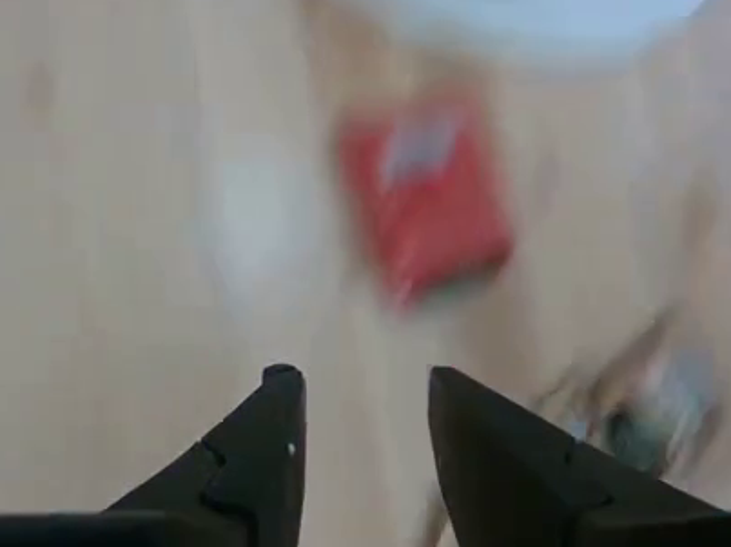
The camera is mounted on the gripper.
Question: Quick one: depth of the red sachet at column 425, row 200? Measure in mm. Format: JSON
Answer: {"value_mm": 231}

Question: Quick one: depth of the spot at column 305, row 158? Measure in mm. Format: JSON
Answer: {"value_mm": 214}

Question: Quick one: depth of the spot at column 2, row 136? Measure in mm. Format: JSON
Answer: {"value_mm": 170}

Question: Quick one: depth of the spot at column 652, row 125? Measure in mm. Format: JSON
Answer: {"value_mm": 295}

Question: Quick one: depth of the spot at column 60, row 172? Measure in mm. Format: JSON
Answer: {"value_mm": 177}

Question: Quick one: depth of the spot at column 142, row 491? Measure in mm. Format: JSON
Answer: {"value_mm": 61}

